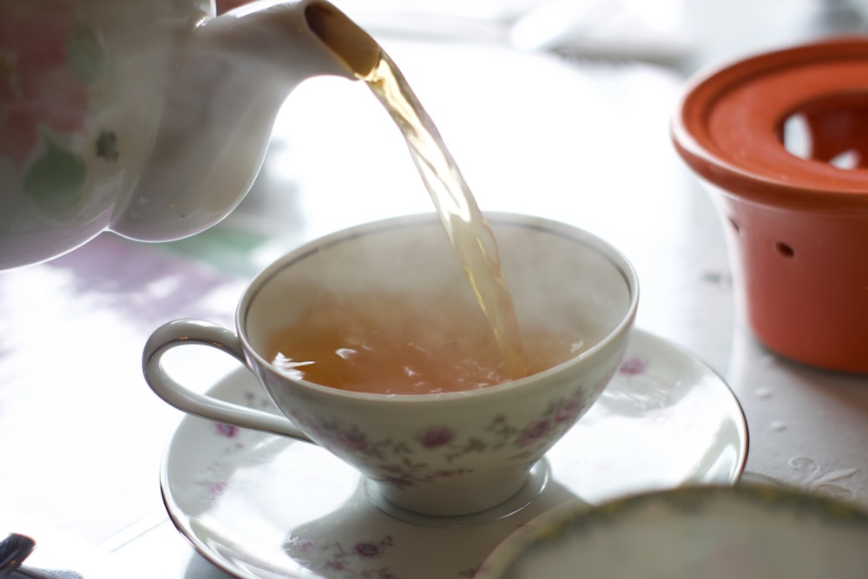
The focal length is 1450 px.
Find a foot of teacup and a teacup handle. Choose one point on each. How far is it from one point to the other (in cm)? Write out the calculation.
Foot of teacup: at (463, 500), depth: about 36.0 cm
Teacup handle: at (193, 398), depth: about 37.6 cm
Difference in the image plane: about 7.4 cm
Depth difference = 37.6 - 36.0 = 1.6 cm
Distance = sqrt(difference in the image plane^2 + depth difference^2) = sqrt(7.4^2 + 1.6^2) = 7.6 cm
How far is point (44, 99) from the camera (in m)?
0.316
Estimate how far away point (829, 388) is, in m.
0.416
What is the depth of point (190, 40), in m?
0.338
